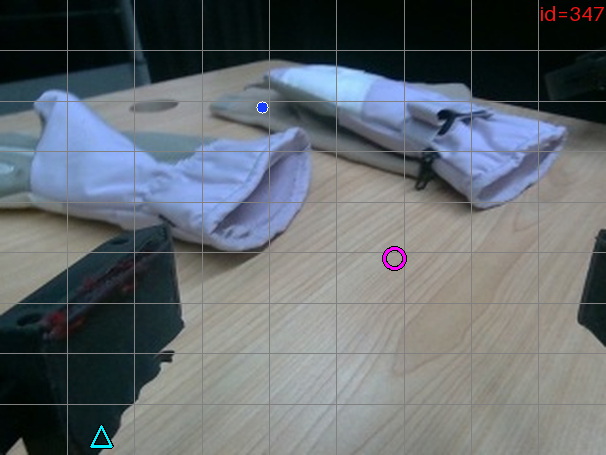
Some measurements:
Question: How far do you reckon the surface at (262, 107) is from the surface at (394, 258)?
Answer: 25.1 cm

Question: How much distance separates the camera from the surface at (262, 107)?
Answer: 40.5 cm

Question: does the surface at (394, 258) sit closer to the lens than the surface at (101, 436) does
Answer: No

